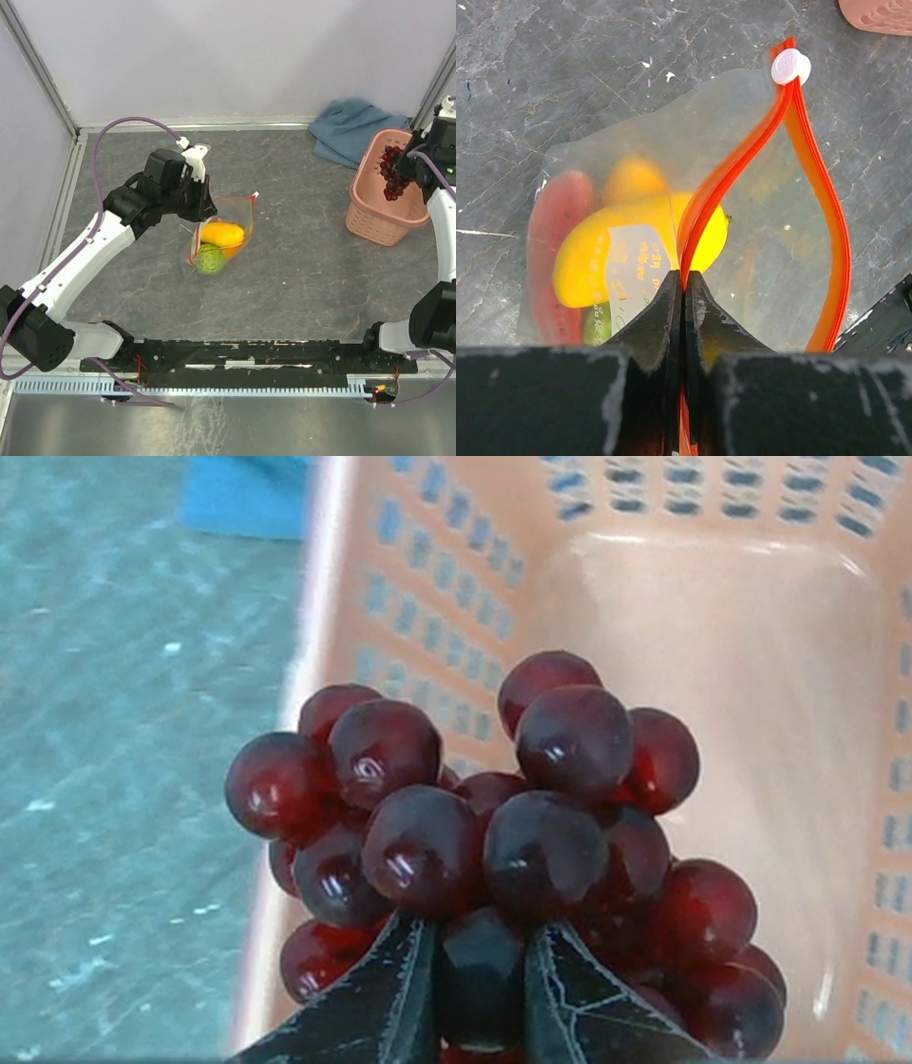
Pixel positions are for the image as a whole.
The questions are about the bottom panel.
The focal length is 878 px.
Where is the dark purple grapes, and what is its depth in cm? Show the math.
Position in the image: (550, 842)
Edge pixels: (524, 918), (564, 799)
Span in the image = √((564 - 524)² + (918 - 799)²) = 126 px
Physical span ≈ 1.8 cm
Distance from the camera = focal length · physical span / span in the image = 878 · 1.8 / 126 = 12.5 cm
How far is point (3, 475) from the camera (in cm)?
46.7
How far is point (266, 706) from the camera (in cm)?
42.1
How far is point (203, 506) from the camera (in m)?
0.43
